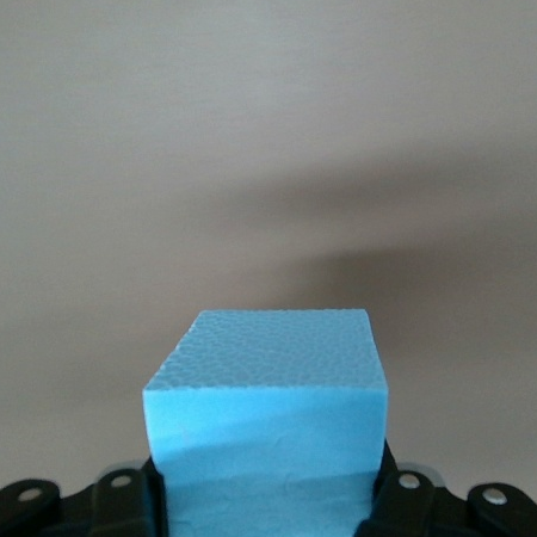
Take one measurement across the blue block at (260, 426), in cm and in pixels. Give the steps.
True span ≈ 6.1 cm
Edges: (147, 426), (384, 426)
Apparent span = 384 − 147 = 237 px
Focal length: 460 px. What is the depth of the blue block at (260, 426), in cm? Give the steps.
Depth = focal length × true span / apparent span = 460 × 6.1 / 237 = 11.8 cm
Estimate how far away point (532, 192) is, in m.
0.298
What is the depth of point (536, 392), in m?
0.348
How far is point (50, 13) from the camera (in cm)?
26.3
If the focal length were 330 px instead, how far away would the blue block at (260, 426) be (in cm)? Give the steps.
Depth = focal length × true span / apparent span = 330 × 6.1 / 237 = 8.5 cm
